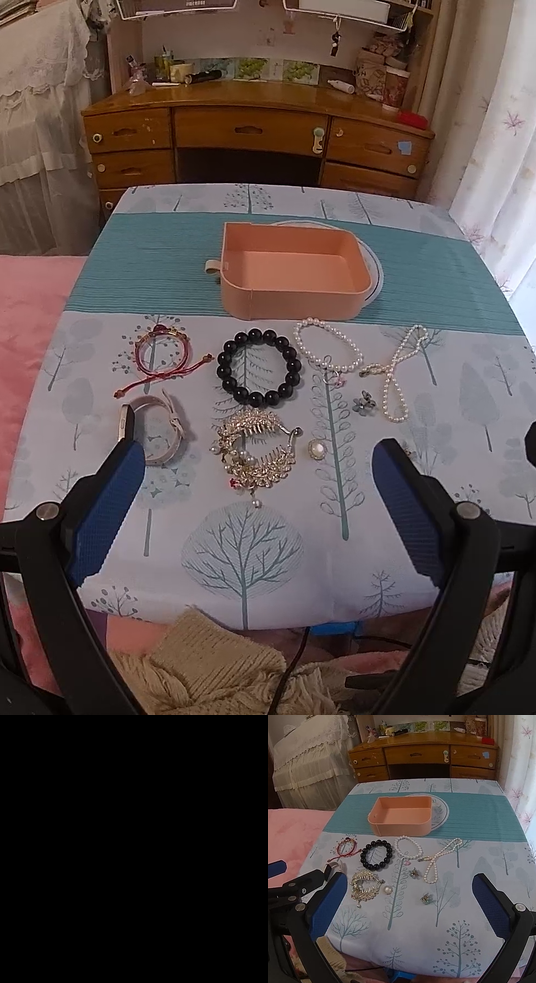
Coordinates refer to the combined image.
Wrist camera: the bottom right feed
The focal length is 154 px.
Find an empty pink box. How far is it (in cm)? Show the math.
Position in the image: (401, 818)
Edge pixels: (368, 815), (431, 816)
Span in pixels = sqrt((431 - 368)^2 + (816 - 815)^2) = 63 px
Actual span: about 19.2 cm
Depth = focal length * actual span / span in pixels = 154 * 19.2 / 63 = 46.9 cm
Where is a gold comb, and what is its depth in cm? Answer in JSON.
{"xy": [365, 886], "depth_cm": 33.0}
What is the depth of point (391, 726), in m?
1.33
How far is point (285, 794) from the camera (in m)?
1.62
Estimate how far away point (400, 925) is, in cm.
25.7
